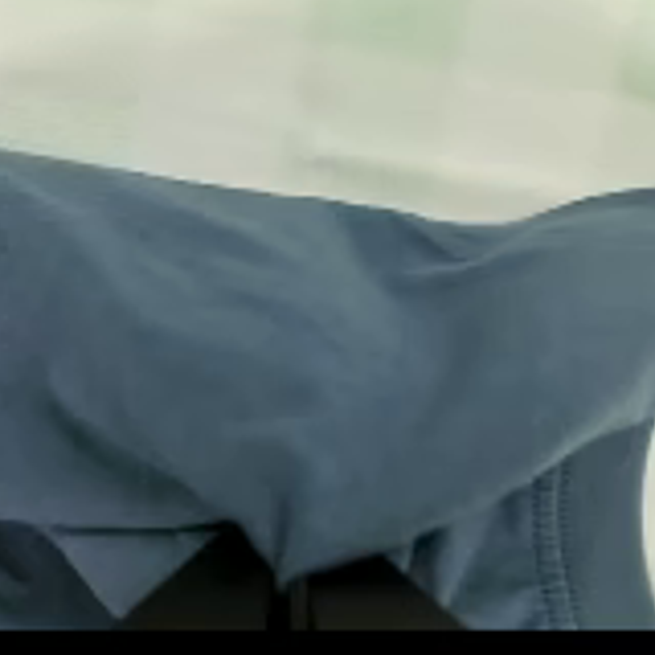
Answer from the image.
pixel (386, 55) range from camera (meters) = 0.234
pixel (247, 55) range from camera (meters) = 0.237
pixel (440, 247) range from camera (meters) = 0.228
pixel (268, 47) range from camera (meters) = 0.236
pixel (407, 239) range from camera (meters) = 0.230
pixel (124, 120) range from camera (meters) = 0.240
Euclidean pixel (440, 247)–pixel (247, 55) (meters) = 0.069
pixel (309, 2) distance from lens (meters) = 0.234
